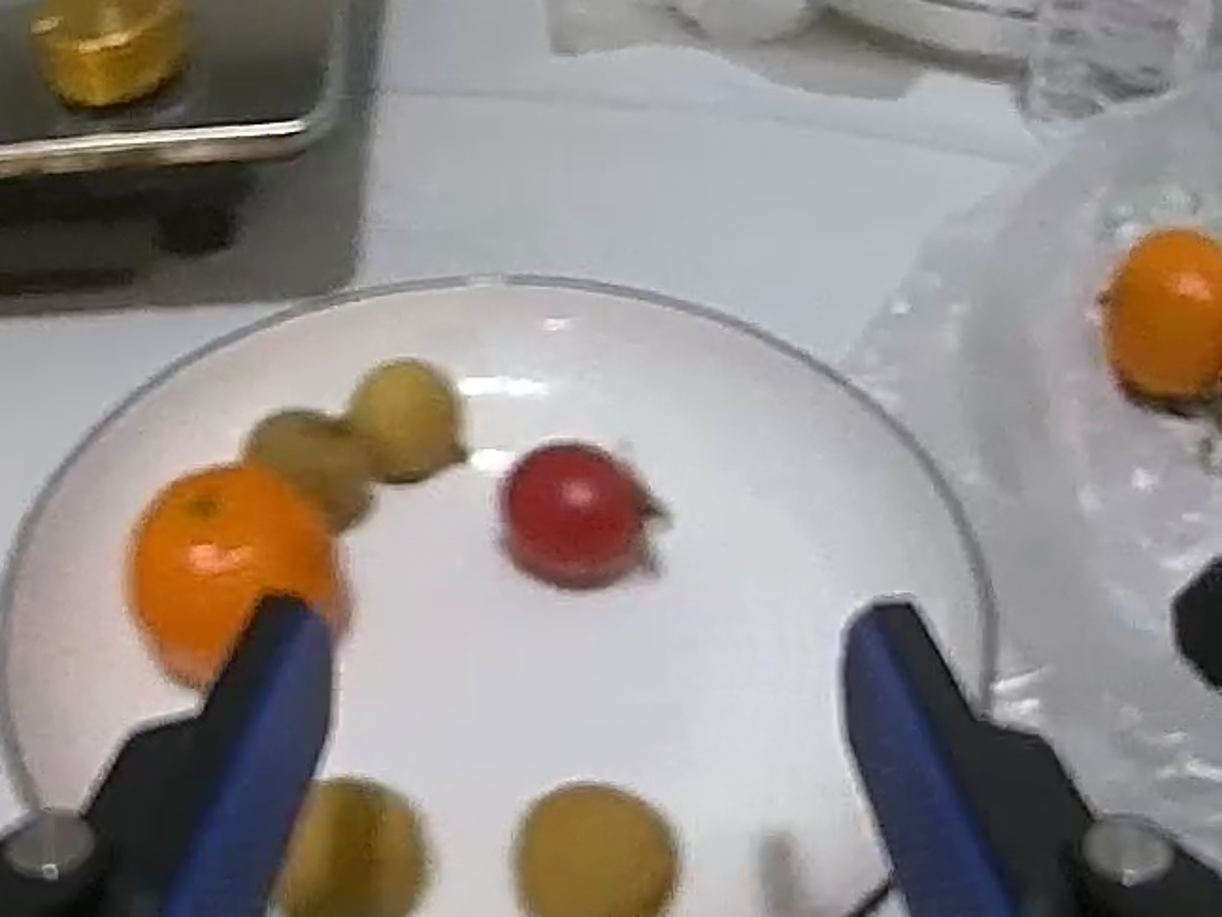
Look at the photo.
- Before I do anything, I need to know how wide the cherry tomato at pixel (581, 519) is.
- 1.2 inches
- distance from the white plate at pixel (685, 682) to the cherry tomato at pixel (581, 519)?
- 1.4 inches
